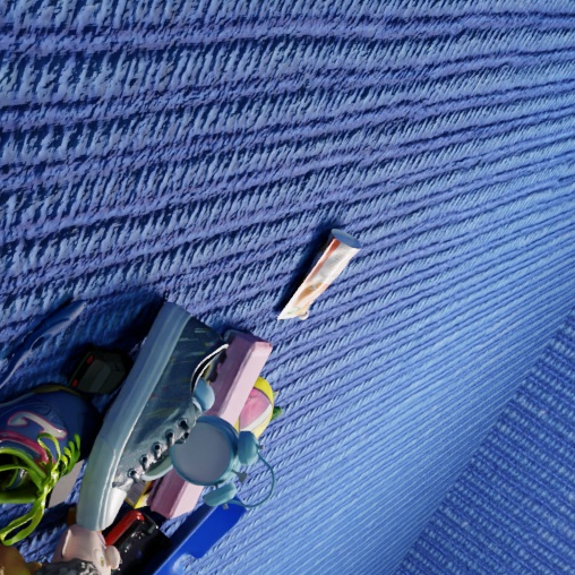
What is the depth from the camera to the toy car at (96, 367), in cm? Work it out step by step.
Opposite edges: (111, 348), (88, 395)
Physical span parallel to the image plane ≈ 4.9 cm
Span in pixels = sqrt((111 - 88)^2 + (395 - 348)^2) = 52 px
Focal length ≈ 1040 px
Depth = focal length * physical span / span in pixels = 1040 * 4.9 / 52 = 98.0 cm
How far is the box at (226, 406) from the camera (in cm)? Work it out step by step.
Opposite edges: (254, 335), (165, 516)
Physical span parallel to the image plane ≈ 23.8 cm
Span in pixels = sqrt((254 - 165)^2 + (516 - 335)^2) = 202 px
Depth = focal length * physical span / span in pixels = 1040 * 23.8 / 202 = 122.5 cm
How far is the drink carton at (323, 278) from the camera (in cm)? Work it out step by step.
Opposite edges: (344, 230), (289, 319)
Physical span parallel to the image plane ≈ 12.6 cm
Span in pixels = sqrt((344 - 289)^2 + (319 - 230)^2) = 105 px
Depth = focal length * physical span / span in pixels = 1040 * 12.6 / 105 = 124.8 cm
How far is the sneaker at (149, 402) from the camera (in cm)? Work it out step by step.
Opposite edges: (201, 321), (91, 530)
Physical span parallel to the image plane ≈ 22.7 cm
Span in pixels = sqrt((201 - 91)^2 + (530 - 321)^2) = 236 px
Depth = focal length * physical span / span in pixels = 1040 * 22.7 / 236 = 100.0 cm
